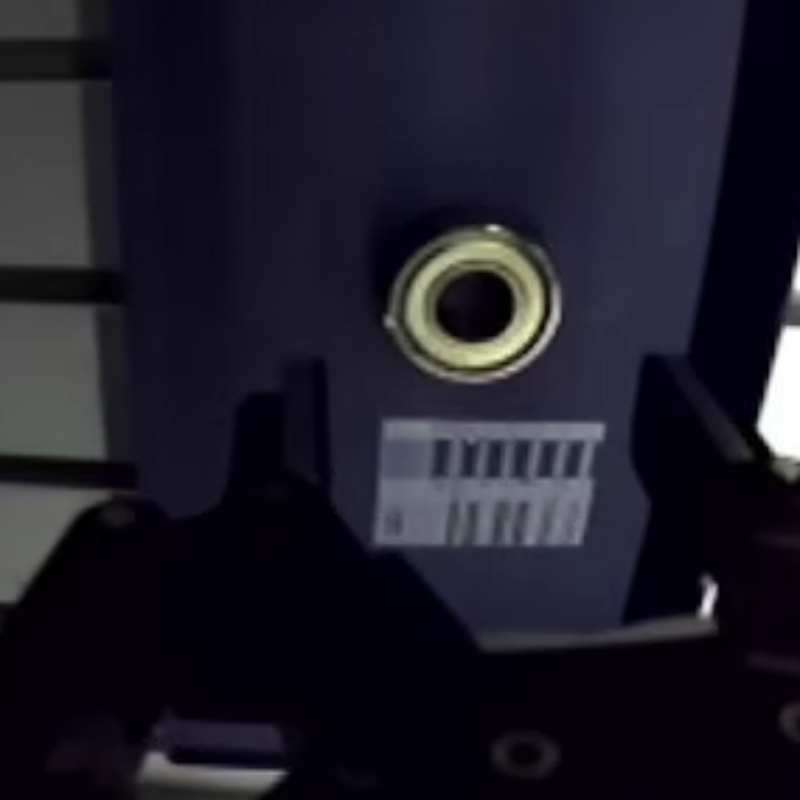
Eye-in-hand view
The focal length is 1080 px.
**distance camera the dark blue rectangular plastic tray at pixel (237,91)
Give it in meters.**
About 0.202 meters from the camera.

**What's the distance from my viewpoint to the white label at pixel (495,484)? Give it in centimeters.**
The camera is 24.1 centimeters from the white label at pixel (495,484).

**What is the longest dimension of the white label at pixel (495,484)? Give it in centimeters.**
Roughly 5.1 centimeters.

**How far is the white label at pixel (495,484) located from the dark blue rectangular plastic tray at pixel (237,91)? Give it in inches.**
Around 4.2 inches, point to point.

